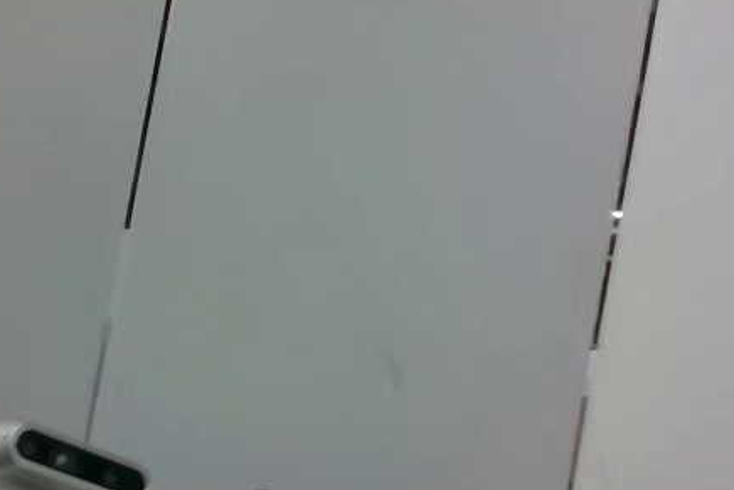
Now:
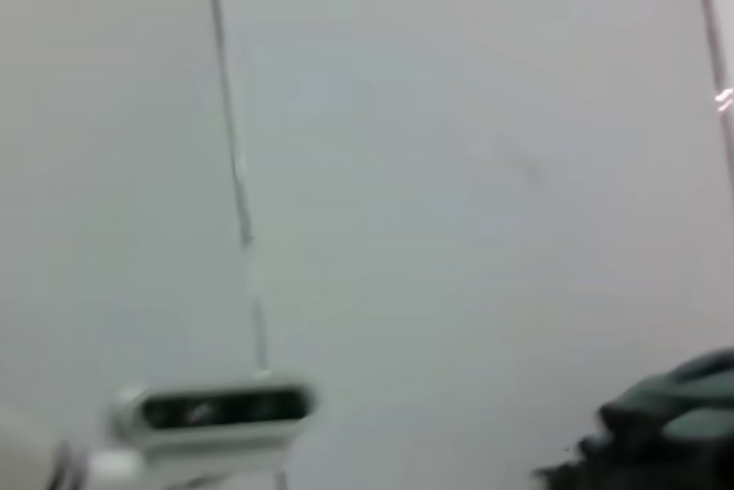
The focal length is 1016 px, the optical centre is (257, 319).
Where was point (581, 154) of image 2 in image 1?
[436, 371]
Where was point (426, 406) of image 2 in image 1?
out of view
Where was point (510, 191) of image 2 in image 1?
[359, 385]
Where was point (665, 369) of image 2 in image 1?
out of view
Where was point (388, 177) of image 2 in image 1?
[247, 336]
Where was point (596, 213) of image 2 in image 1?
[431, 430]
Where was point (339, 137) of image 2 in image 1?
[213, 284]
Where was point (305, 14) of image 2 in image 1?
[220, 158]
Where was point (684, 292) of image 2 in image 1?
out of view
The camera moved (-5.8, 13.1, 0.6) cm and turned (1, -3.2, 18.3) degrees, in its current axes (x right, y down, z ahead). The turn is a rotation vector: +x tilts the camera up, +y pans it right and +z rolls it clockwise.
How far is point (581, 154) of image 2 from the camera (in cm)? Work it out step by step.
Match in image 1: (436, 371)
Lens distortion: small
With the camera's turn undone = (436, 371) rotated by (-1, 3.2, -18.3) degrees = (505, 321)
Disparity in y = 321 − 154 = 167 px
Pixels from centre = 321 − 319 = 2 px
Depth = (focal length × move down − pixels from centre × move ahead) / disparity = (1016 × 13.1 − 2 × 0.6) / 167 = (13309.6 − 1.2) / 167 = 13308.4 / 167 = 79.7 cm
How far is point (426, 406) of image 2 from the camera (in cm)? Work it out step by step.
Match in image 1: out of view, so can't triangulate
Depth ≈ 76.8 cm
